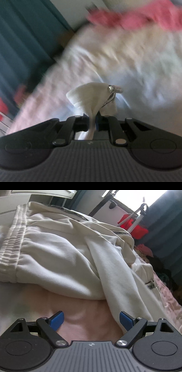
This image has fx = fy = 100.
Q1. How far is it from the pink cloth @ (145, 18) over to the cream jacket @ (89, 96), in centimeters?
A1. 53.5 cm

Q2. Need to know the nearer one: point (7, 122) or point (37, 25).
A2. point (7, 122)

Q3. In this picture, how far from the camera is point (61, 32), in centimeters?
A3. 166.7 cm

